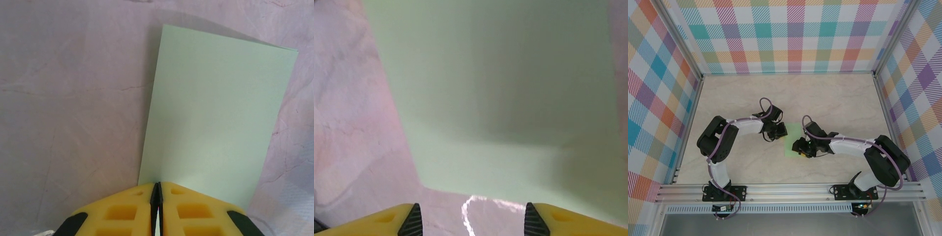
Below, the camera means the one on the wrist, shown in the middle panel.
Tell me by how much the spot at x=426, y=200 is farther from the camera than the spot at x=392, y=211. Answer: 0.084 m
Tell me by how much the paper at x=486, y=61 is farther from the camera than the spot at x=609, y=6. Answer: 0.029 m
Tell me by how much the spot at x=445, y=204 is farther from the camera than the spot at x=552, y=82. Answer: 0.070 m
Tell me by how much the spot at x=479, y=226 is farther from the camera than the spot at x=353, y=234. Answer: 0.073 m
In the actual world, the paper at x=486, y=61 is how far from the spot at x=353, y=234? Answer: 0.066 m
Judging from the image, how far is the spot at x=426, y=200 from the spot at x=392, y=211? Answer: 0.087 m
